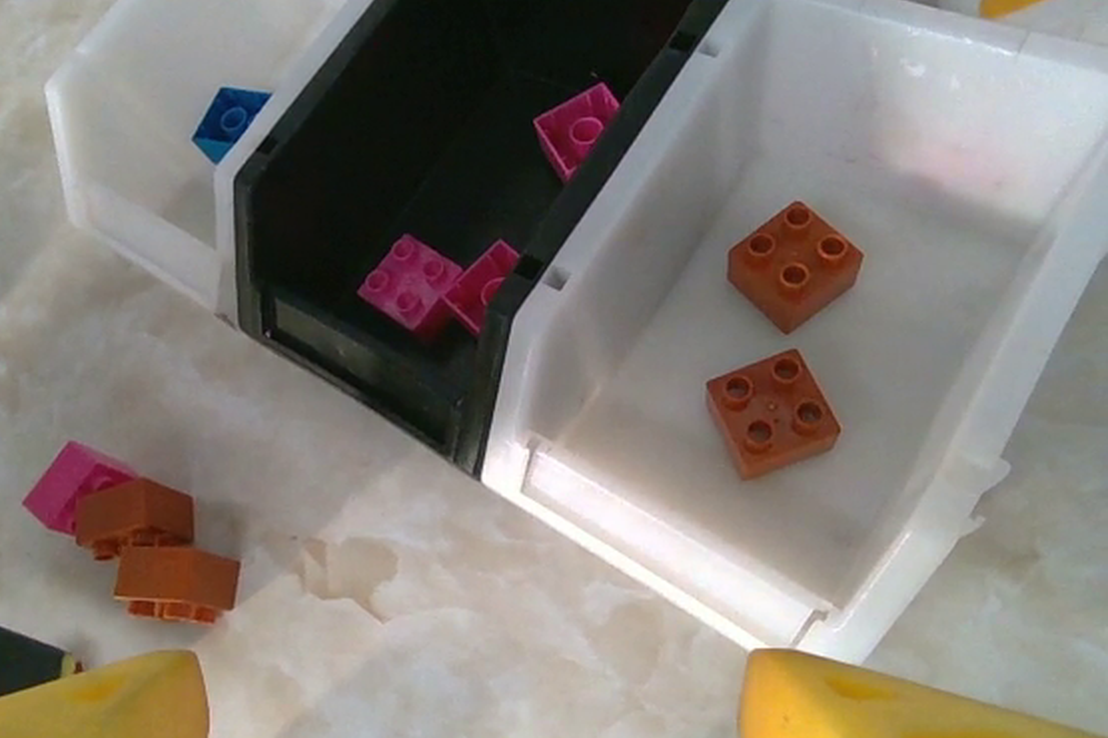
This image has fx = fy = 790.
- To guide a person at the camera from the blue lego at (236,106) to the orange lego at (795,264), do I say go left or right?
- right
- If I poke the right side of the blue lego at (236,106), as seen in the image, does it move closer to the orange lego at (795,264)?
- no
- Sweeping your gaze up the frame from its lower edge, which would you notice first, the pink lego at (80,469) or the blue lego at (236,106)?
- the pink lego
